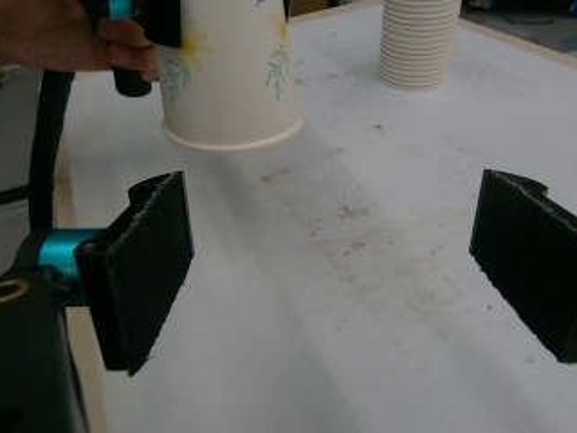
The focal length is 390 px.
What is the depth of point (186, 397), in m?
0.19
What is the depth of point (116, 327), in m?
0.07
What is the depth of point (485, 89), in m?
0.39
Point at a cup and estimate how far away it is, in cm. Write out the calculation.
Position in the image: (229, 82)
Edges: (159, 79), (288, 63)
Size in the image = √((288 − 159)² + (79 − 63)²) = 130 px
Real size ≈ 5.9 cm
Depth = focal length × real size / size in the image = 390 × 5.9 / 130 = 17.7 cm
